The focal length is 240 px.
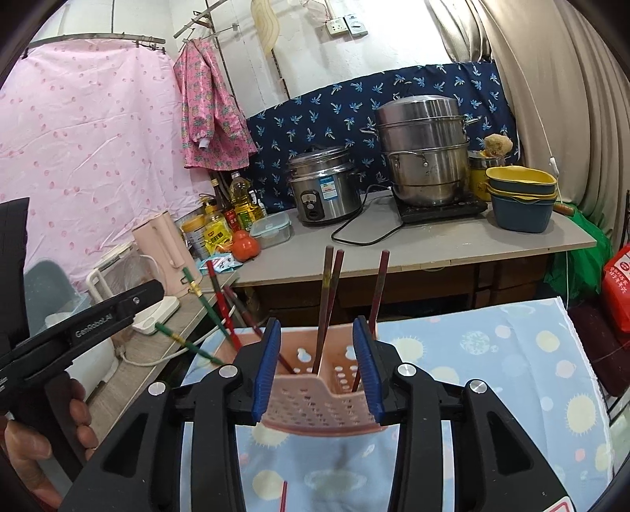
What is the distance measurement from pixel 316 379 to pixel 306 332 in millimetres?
68

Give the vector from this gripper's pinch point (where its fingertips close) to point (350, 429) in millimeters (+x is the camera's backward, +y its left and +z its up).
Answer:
(-127, -42, -172)

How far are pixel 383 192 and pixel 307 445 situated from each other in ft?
3.436

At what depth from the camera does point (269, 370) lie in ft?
0.296

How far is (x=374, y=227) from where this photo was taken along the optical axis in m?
0.746

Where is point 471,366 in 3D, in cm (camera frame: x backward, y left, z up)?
(-28.3, -22.6, -14.8)

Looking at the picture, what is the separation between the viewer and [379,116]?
0.607 meters

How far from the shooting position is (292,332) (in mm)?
267

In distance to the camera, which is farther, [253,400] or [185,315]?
[185,315]

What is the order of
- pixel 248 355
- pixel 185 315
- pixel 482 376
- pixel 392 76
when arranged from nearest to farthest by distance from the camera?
pixel 248 355
pixel 482 376
pixel 185 315
pixel 392 76

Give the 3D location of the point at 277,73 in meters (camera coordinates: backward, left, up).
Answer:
(-0.916, 0.194, 0.944)

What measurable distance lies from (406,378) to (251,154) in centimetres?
118.8

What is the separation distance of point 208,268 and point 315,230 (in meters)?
0.605

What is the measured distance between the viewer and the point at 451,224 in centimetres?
62.7

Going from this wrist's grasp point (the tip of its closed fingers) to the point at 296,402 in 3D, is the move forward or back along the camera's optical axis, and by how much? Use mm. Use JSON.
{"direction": "forward", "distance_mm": 103}

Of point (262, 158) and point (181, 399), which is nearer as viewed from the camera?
point (181, 399)

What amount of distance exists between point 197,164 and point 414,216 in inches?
34.85

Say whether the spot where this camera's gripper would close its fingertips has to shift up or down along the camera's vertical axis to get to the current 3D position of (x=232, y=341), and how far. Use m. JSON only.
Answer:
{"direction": "down", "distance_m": 0.060}

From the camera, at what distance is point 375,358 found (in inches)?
3.38

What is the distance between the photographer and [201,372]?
0.433 m

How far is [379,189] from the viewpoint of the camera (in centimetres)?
108.6

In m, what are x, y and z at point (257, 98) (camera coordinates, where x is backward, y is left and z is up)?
(-1.004, 0.302, 0.847)

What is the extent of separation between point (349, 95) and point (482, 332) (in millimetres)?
965

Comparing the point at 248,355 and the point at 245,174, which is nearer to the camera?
the point at 248,355

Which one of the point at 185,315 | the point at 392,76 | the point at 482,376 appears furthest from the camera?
the point at 392,76

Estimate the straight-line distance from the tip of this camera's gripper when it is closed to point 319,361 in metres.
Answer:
0.138

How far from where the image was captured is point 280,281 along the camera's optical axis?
2.076ft
